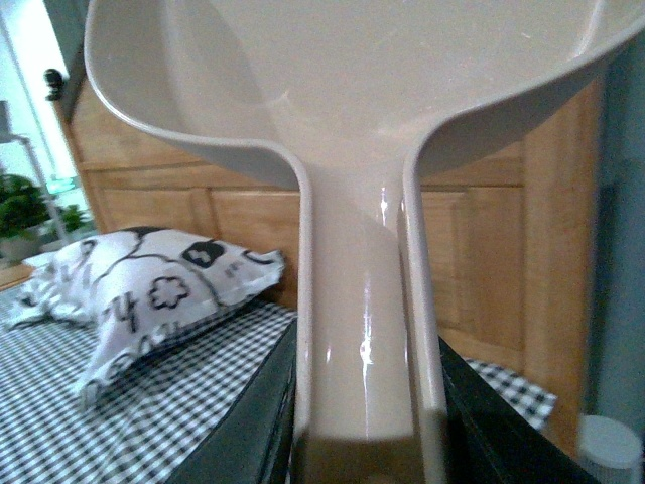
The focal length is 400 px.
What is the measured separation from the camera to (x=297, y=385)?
7.3cm

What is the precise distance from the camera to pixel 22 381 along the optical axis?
64.5 cm

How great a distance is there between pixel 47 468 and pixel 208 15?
1.754ft

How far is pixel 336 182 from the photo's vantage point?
4.36 inches

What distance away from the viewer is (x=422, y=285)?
0.270 feet

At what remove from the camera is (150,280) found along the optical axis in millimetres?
695

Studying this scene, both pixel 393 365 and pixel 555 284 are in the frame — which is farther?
pixel 555 284

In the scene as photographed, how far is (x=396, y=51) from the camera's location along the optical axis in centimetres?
17.5

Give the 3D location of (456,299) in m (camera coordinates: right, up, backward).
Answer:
(0.196, -0.077, -0.590)

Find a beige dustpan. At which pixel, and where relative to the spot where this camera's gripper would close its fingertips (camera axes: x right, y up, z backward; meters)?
(354,91), offset (0.005, 0.090, -0.076)

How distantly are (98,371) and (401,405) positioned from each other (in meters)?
0.635

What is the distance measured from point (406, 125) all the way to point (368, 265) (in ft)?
0.295

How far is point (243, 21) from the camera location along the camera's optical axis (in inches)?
8.02

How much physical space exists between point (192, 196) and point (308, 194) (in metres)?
0.888

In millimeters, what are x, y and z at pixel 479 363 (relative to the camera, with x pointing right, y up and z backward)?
(231, -171, -591)

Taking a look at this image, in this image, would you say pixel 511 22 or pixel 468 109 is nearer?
pixel 468 109

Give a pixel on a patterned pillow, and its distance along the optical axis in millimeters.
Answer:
[151, 286], 685 millimeters

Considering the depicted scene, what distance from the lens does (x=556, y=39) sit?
15.3cm

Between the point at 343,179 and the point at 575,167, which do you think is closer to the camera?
the point at 343,179
